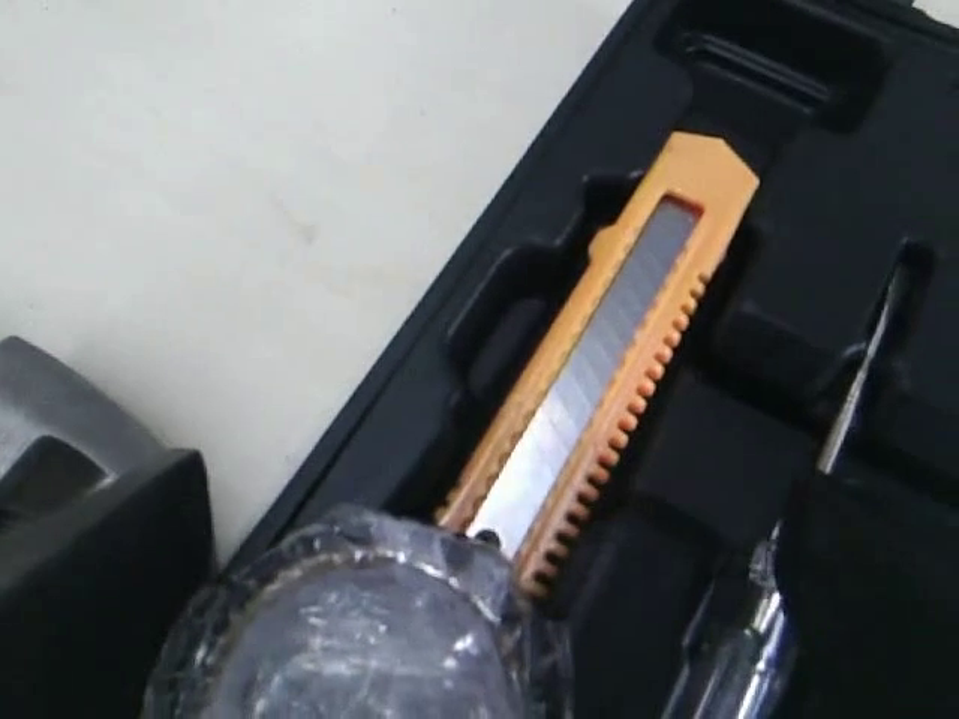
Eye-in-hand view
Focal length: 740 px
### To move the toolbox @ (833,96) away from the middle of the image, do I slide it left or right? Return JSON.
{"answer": "right"}

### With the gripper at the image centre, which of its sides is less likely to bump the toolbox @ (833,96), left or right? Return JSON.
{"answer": "left"}

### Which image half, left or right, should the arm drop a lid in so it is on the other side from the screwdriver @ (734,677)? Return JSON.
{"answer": "left"}

